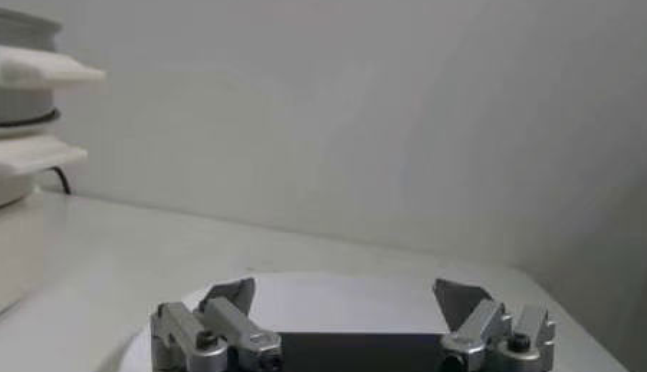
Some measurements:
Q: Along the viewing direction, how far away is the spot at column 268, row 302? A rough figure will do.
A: Roughly 0.42 m from the viewpoint.
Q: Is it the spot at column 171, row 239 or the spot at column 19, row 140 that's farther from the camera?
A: Looks like the spot at column 171, row 239.
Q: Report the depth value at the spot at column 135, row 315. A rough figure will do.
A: Somewhere near 0.39 m.
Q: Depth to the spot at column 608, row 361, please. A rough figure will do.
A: 0.46 m.
